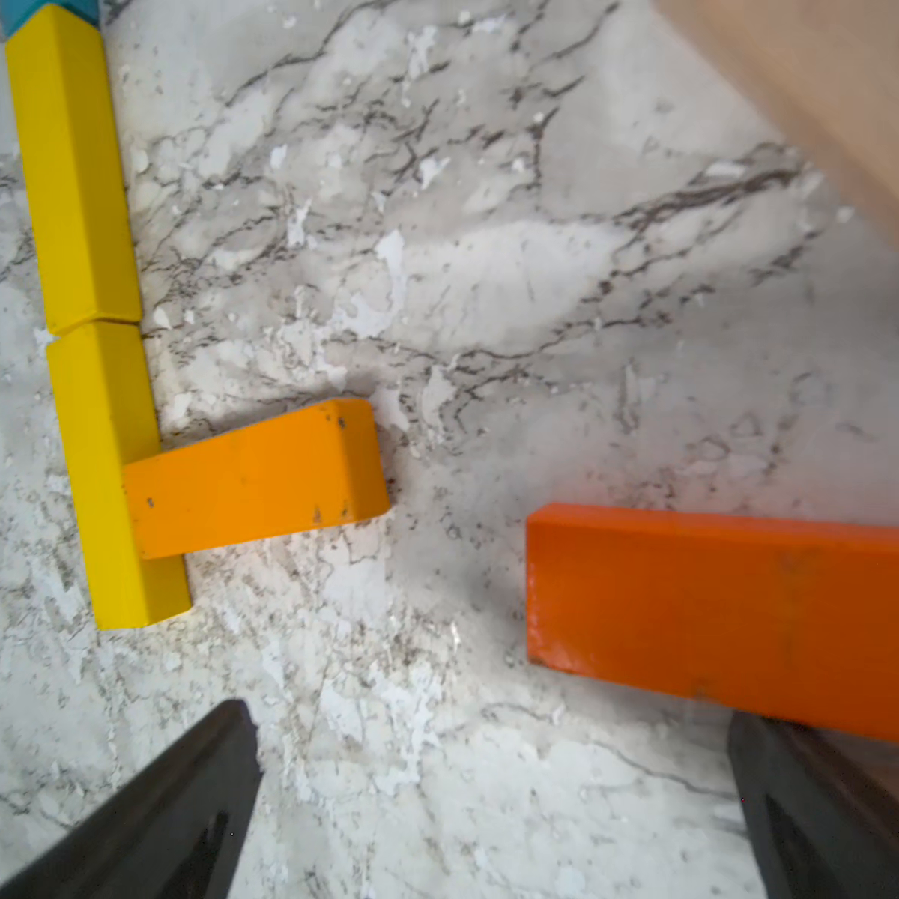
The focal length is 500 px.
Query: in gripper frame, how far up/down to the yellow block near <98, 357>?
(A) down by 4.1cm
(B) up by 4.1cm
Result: (B)
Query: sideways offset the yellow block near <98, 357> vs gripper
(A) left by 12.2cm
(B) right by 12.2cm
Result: (A)
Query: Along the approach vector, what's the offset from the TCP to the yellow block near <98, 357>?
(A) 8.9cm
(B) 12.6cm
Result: (A)
